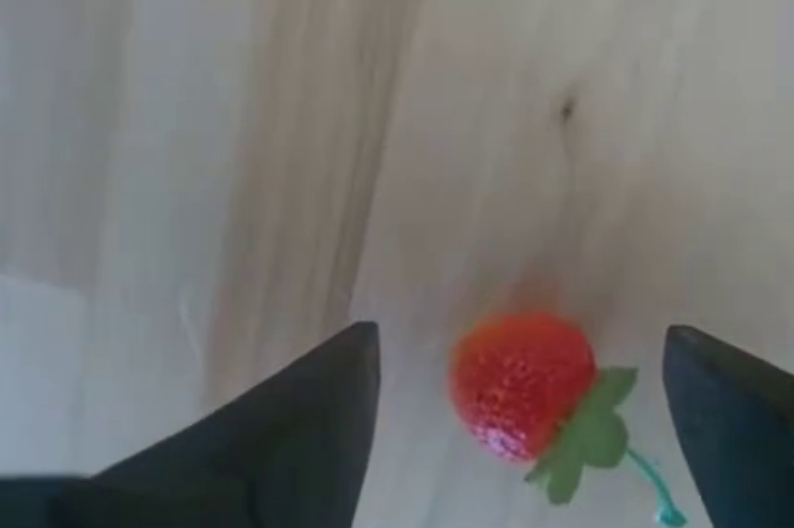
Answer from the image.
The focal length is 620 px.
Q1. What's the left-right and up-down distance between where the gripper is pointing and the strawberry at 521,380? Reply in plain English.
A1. The planar move that aligns the end effector with the strawberry at 521,380 is 0.1 in to the left and 0.0 in down.

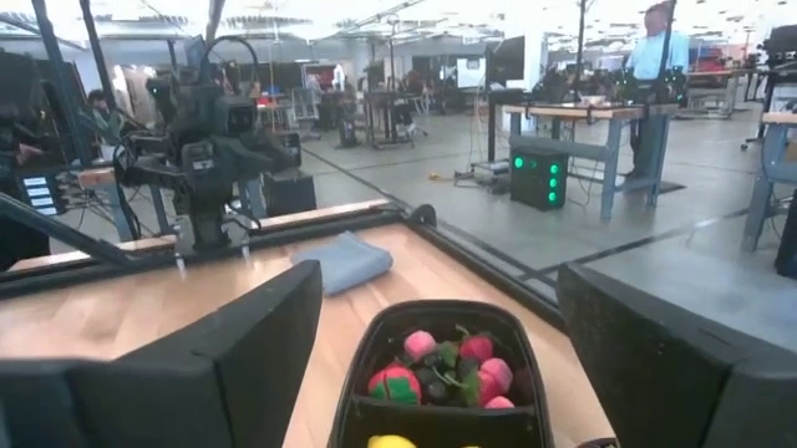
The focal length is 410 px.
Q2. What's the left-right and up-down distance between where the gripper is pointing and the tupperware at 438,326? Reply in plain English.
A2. The planar move that aligns the end effector with the tupperware at 438,326 is 1.2 in to the right and 7.9 in down.

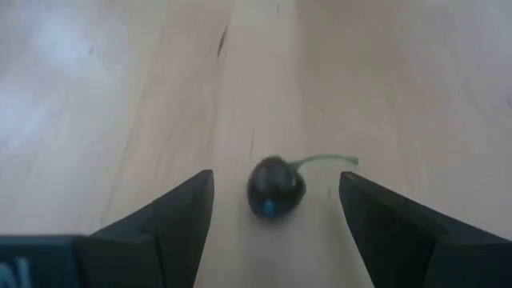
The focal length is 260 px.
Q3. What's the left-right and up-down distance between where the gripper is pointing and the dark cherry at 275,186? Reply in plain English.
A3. The planar move that aligns the end effector with the dark cherry at 275,186 is 0.1 in to the left and 0.0 in up.

